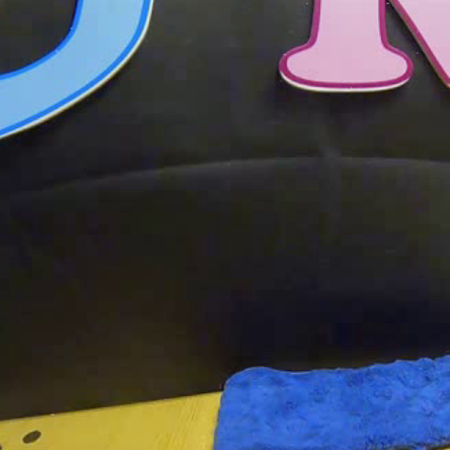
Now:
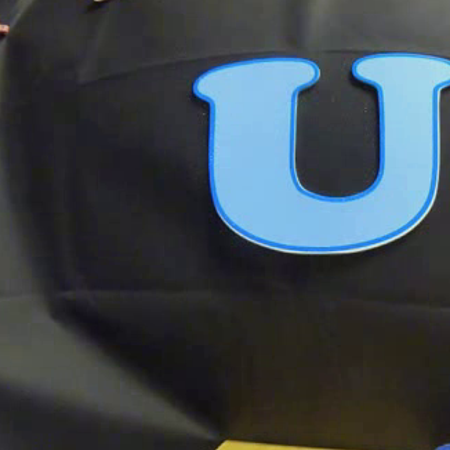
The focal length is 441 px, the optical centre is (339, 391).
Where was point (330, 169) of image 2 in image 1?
[16, 46]
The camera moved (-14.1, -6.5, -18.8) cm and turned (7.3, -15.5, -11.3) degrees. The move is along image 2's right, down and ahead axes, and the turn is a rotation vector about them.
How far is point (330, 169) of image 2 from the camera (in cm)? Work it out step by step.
Same point in image 1: (16, 46)
Lens distortion: too large to triangulate
Estimated depth ~ 47.6 cm
